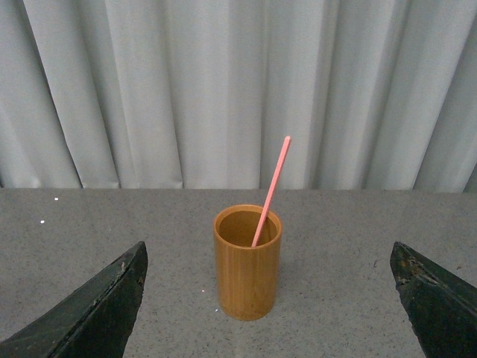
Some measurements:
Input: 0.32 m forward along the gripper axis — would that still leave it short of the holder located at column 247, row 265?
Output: no
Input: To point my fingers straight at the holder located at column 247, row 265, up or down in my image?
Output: down
